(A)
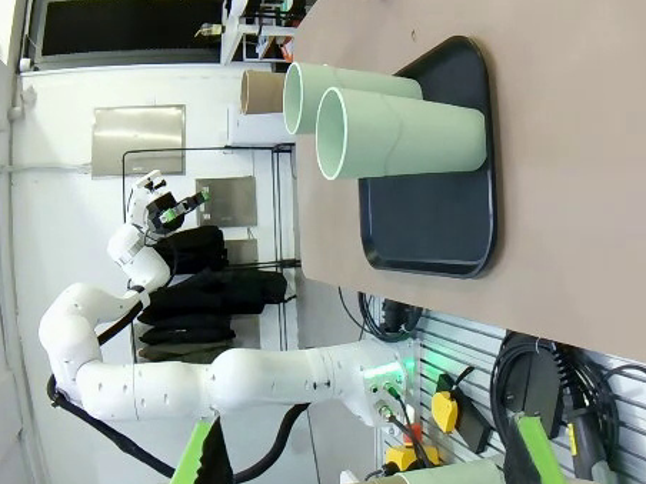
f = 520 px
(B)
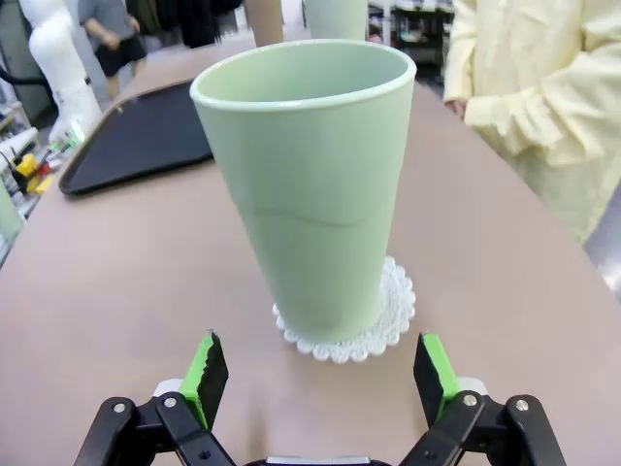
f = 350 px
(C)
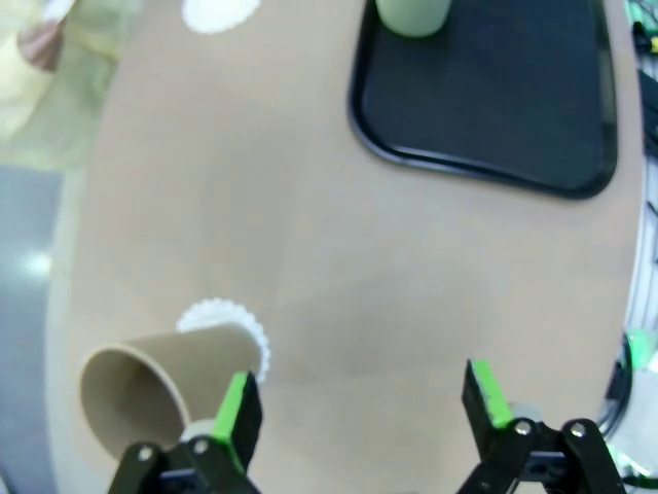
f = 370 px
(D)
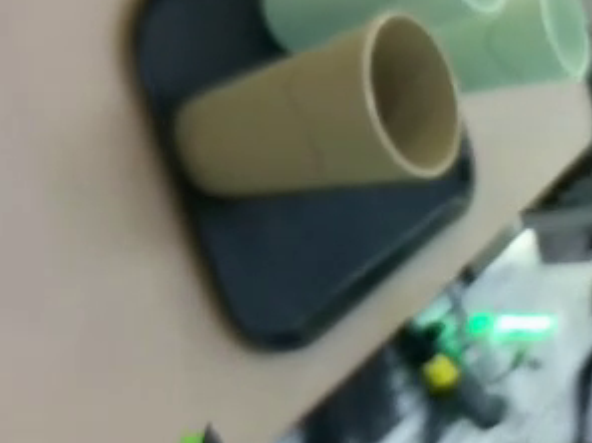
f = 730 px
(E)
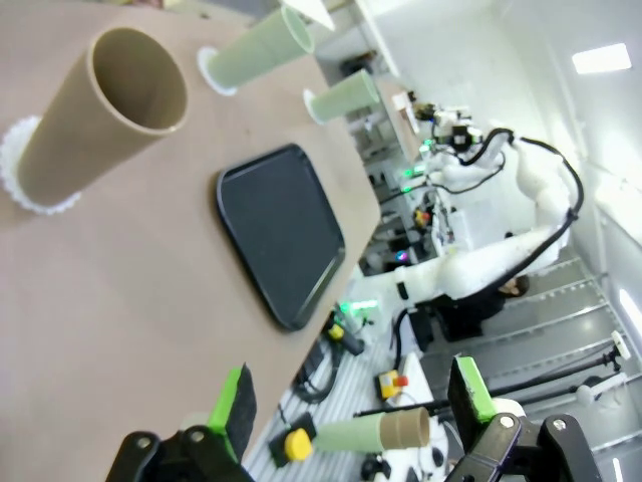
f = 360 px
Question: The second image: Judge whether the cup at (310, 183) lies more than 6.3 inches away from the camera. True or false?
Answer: False

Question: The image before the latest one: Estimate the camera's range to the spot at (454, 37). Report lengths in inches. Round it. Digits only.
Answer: 22

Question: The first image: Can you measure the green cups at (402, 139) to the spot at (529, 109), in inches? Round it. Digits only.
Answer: 5

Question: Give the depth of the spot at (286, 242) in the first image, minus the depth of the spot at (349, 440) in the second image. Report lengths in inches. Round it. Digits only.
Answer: 167

